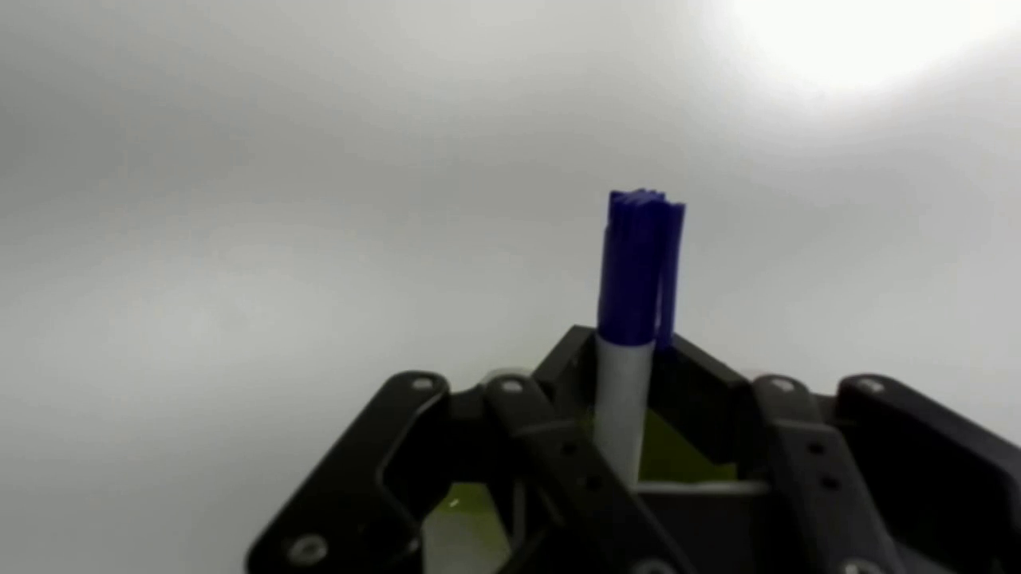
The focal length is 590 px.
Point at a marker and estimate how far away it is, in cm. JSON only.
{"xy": [647, 218], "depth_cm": 13.5}
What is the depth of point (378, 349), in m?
0.246
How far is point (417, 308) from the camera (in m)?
0.255
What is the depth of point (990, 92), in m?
0.432
